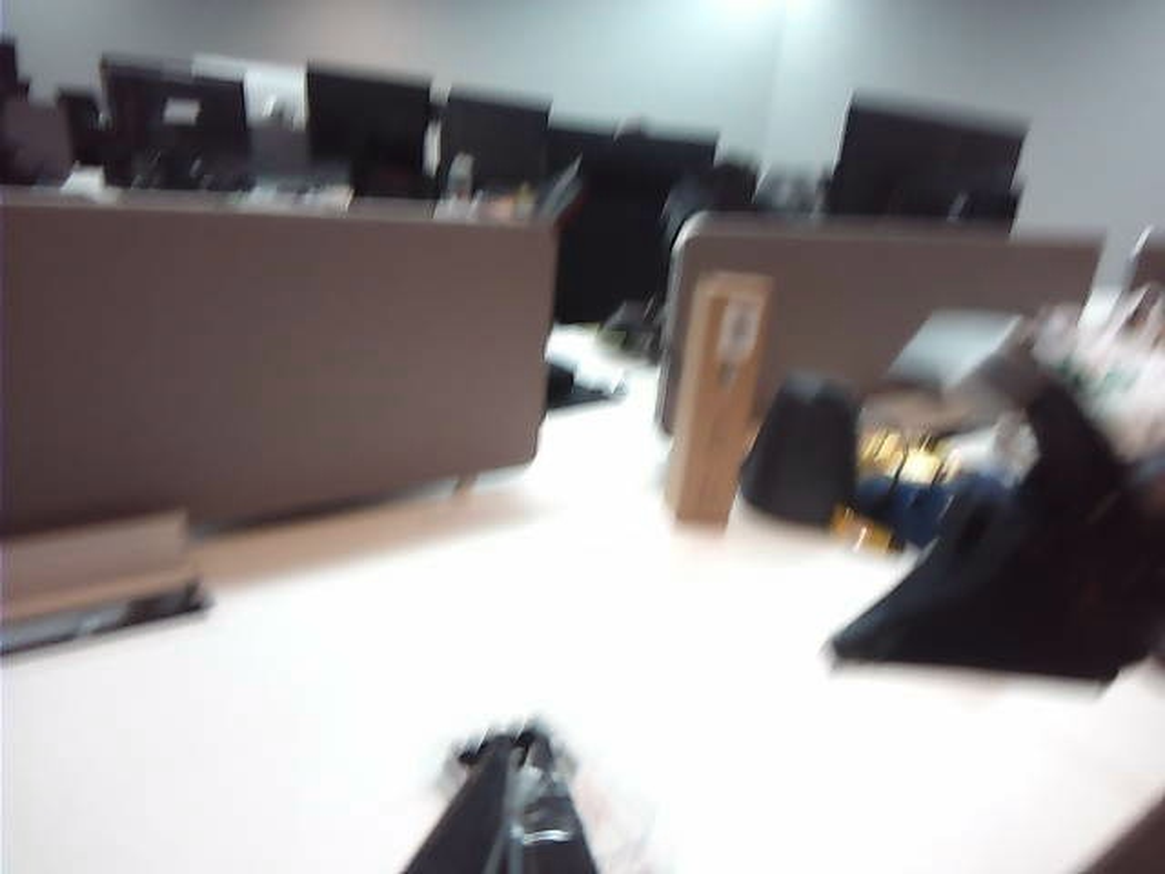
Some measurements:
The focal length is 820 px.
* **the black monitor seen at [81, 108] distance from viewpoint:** 158.0 inches
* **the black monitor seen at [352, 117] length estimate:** 22.9 inches
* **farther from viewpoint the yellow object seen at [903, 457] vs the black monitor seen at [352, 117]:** the black monitor
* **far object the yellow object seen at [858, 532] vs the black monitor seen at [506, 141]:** the black monitor
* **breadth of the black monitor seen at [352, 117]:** 15.7 inches
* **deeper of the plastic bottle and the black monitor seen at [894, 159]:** the plastic bottle
